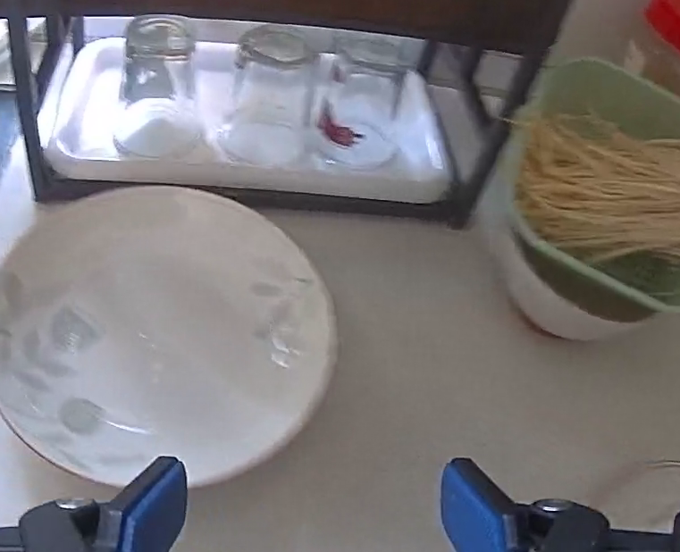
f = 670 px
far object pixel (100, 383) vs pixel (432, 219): pixel (432, 219)
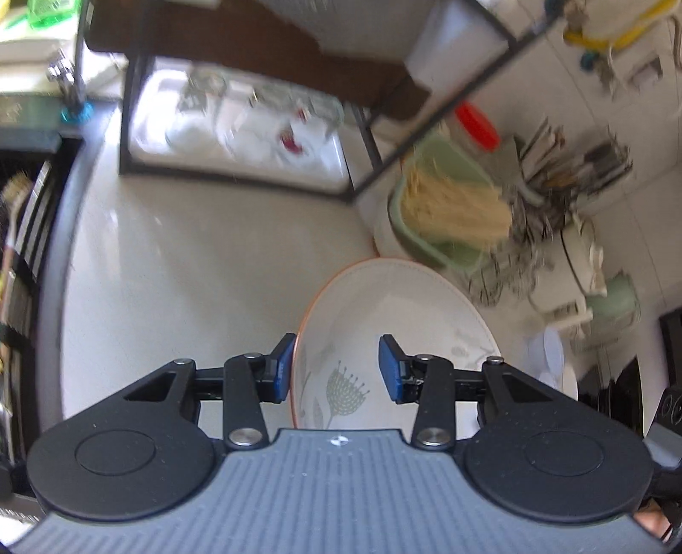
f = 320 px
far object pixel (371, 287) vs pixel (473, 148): pixel (473, 148)
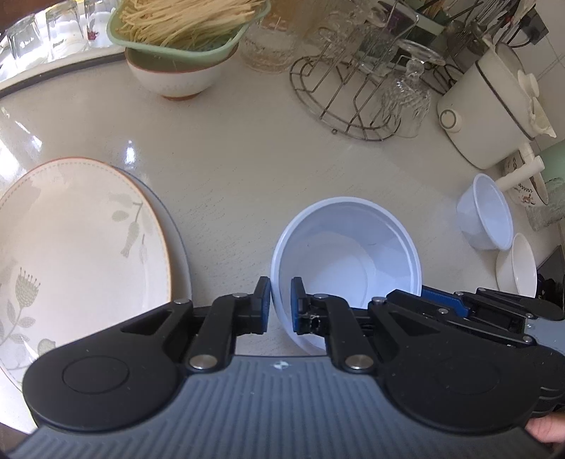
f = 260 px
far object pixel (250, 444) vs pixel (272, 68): pixel (272, 68)
